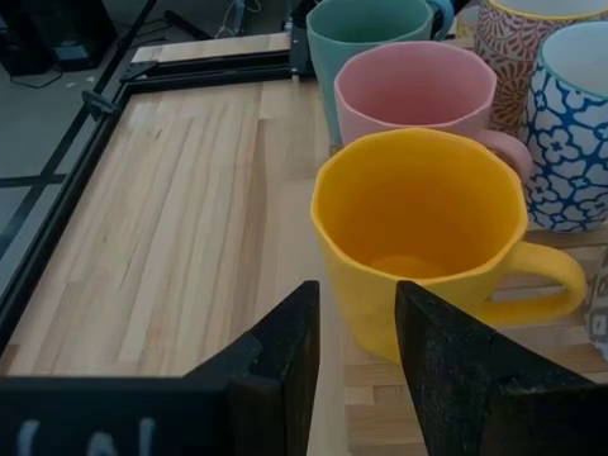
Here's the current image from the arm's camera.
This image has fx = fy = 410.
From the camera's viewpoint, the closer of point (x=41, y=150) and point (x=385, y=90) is point (x=385, y=90).
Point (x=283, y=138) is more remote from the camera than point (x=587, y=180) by 429 millimeters.
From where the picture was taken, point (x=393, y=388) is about 216 millimeters away.
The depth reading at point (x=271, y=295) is 460 millimeters.
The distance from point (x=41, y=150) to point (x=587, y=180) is 3073 millimeters.
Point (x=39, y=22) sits 3244 millimeters from the camera.
